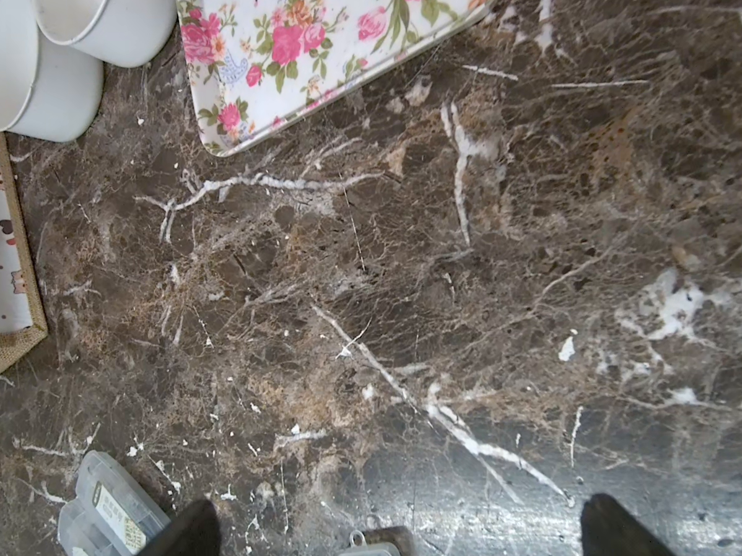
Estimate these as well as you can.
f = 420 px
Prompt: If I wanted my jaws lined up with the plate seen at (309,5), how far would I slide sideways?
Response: 5.7 cm to the left, approximately.

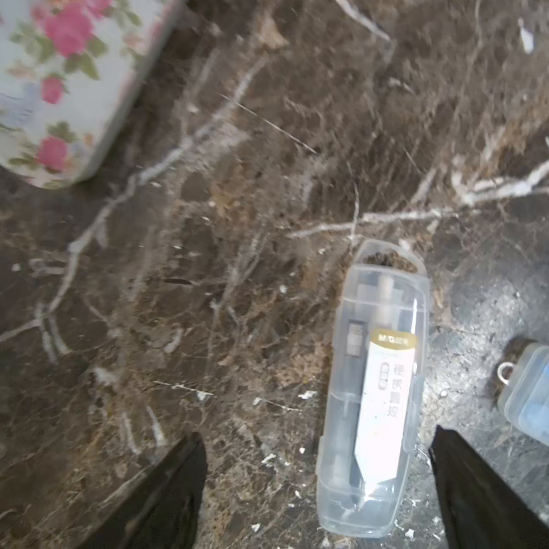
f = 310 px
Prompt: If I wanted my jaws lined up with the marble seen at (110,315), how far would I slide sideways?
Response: 11.8 cm to the left, approximately.

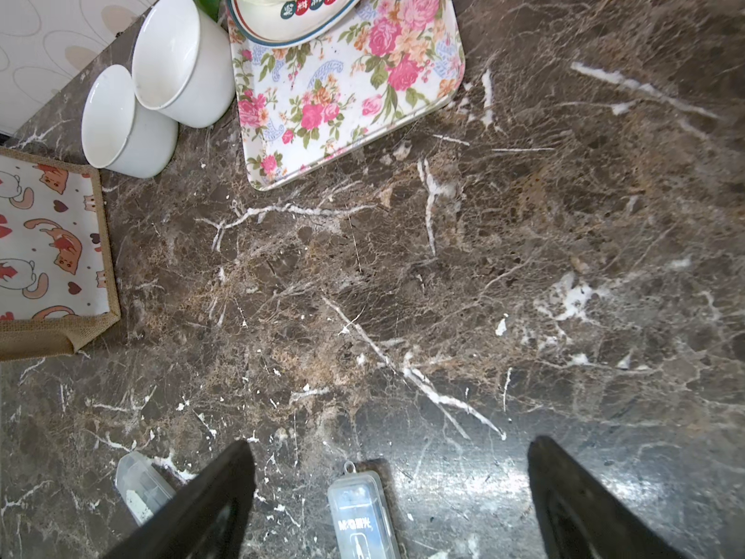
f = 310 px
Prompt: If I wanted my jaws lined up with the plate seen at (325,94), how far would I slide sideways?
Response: 6.1 cm to the left, approximately.

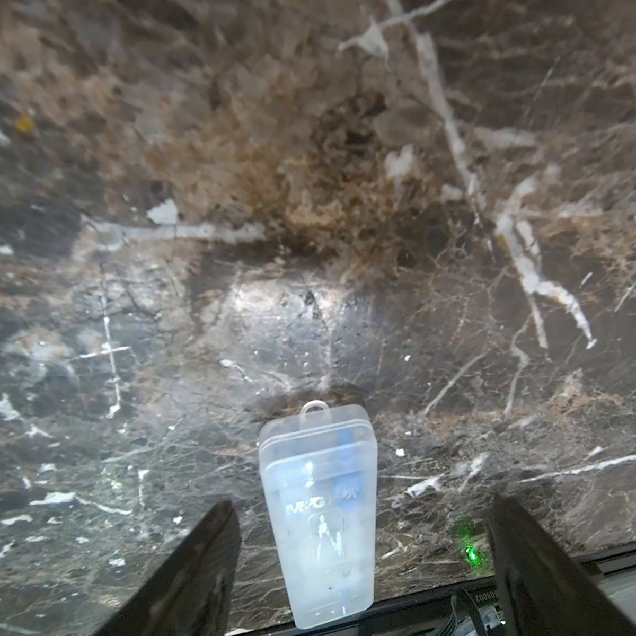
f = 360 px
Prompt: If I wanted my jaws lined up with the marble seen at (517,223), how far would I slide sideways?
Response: 5.0 cm to the right, approximately.

